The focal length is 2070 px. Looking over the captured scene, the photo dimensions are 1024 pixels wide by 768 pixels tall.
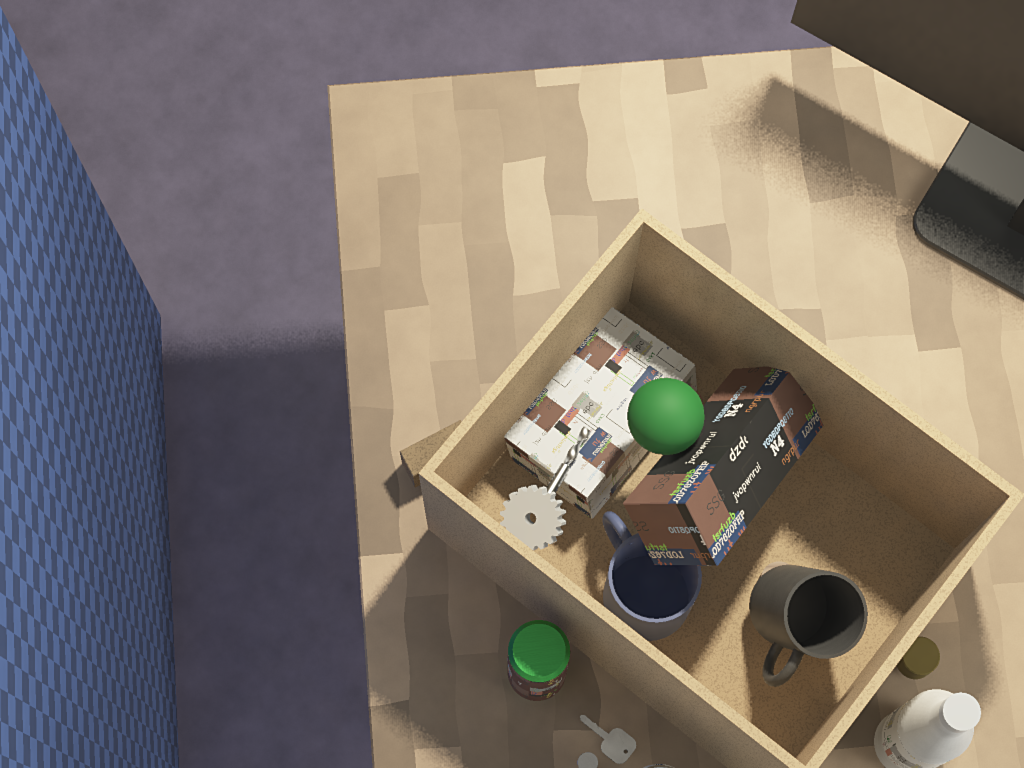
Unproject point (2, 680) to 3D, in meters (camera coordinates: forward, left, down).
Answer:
(1.640, 0.405, 0.235)

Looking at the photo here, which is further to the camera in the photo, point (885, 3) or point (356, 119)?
point (356, 119)

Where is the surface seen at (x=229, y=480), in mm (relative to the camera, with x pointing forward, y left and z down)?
(2647, 362, 124)

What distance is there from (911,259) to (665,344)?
0.279 m

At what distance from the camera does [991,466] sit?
193.4 centimetres

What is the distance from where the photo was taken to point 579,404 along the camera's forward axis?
187.5 cm

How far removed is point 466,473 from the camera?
1842mm

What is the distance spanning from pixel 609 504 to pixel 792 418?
0.661 ft

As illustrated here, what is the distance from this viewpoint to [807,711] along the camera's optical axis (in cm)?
186.8

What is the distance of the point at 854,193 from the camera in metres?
2.009

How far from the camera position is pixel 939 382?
77.03 inches

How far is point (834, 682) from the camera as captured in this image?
1.875 meters

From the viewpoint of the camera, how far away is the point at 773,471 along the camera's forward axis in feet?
5.902

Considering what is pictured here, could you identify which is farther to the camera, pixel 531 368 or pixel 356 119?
pixel 356 119

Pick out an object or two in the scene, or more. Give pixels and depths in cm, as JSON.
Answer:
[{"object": "bottle", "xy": [927, 730], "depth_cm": 169.6}, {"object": "key", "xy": [613, 742], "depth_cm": 185.8}]

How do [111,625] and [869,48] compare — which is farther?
[111,625]

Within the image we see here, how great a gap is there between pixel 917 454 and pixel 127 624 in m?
0.928

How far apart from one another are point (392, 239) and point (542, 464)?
0.289 metres
